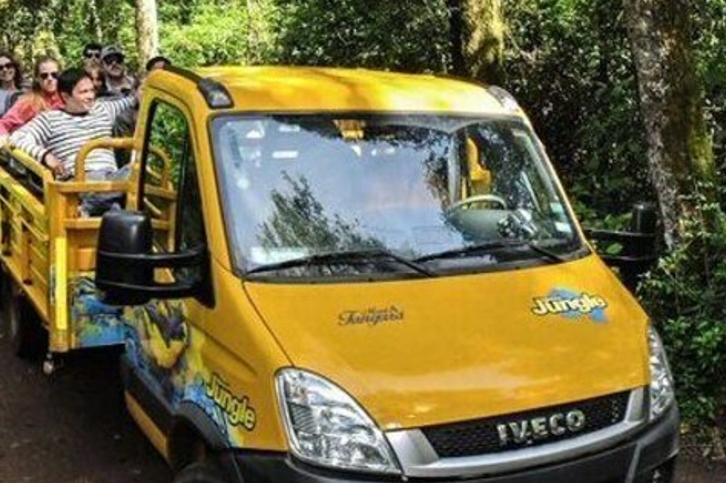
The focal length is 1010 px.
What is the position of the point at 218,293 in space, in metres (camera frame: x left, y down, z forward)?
(0.58, 0.21, 4.16)

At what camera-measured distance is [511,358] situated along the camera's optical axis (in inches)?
150

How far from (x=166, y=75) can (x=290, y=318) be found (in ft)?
6.35

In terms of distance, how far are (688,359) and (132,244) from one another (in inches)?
162

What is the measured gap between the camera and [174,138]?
5.03 metres

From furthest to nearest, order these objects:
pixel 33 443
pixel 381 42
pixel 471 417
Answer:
pixel 381 42
pixel 33 443
pixel 471 417

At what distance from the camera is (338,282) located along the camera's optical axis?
4.10 m

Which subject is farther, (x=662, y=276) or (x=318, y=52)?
(x=318, y=52)

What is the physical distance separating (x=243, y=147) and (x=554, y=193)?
1543 millimetres

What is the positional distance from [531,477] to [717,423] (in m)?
3.18

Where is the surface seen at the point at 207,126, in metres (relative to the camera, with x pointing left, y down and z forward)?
(0.68, -0.51, 4.57)

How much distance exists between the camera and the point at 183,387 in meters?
4.47

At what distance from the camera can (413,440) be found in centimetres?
353

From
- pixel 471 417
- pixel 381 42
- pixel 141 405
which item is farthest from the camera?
pixel 381 42

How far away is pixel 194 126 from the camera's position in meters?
4.67

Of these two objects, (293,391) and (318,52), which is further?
(318,52)

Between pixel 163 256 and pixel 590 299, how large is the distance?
1811mm

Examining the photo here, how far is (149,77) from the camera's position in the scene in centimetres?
551

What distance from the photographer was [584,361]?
12.9 ft

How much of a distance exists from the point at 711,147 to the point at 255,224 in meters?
4.47

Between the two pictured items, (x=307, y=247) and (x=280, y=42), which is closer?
(x=307, y=247)

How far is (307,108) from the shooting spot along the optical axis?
15.4 feet

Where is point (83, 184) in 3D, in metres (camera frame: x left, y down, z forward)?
(1.56, -0.32, 5.83)
